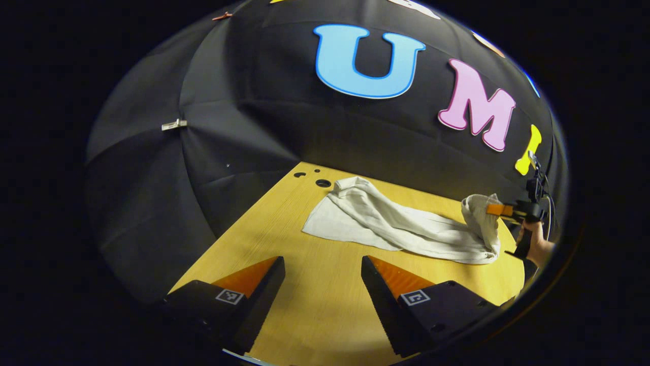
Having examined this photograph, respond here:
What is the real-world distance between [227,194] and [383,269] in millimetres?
681

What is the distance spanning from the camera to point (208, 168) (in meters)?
0.519

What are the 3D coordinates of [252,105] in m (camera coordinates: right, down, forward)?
(-0.258, -0.326, 0.472)

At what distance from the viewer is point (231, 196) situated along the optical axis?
2.051 ft

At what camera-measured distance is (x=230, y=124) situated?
19.23 inches

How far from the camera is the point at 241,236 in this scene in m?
0.304

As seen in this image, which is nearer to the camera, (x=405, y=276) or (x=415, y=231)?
(x=405, y=276)

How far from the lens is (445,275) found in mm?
253

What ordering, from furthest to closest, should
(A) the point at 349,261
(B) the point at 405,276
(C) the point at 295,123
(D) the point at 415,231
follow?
1. (C) the point at 295,123
2. (D) the point at 415,231
3. (A) the point at 349,261
4. (B) the point at 405,276

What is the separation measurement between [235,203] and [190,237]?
29.0cm

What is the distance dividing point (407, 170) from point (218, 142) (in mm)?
715

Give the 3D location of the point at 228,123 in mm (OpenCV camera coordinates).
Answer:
(-354, -263, 484)

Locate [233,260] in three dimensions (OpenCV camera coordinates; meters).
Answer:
(-0.173, 0.159, 0.245)

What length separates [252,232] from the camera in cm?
31.9

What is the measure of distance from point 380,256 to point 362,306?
13.7 cm

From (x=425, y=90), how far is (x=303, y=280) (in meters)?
0.599

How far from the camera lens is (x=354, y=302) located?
0.689 ft

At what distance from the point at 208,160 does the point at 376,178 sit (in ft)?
2.189

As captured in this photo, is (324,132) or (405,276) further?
(324,132)

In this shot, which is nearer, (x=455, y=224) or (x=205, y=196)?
(x=455, y=224)

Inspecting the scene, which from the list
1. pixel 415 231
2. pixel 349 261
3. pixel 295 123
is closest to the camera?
pixel 349 261

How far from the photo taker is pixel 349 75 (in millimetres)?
346

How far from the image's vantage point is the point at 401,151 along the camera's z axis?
492mm
